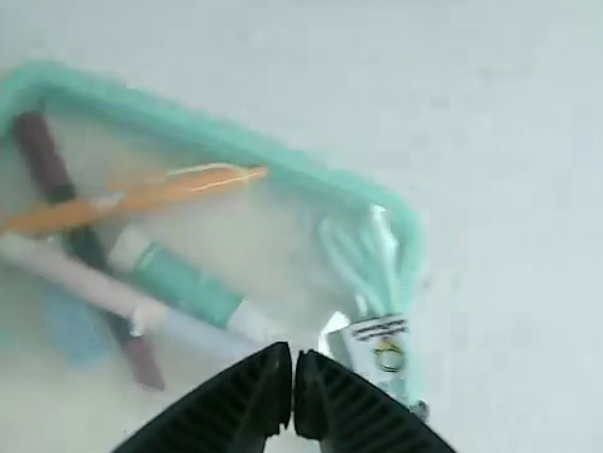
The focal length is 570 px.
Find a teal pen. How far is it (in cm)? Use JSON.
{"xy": [152, 267], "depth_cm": 26.0}
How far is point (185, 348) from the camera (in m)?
0.261
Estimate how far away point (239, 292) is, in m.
0.270
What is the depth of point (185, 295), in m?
0.262
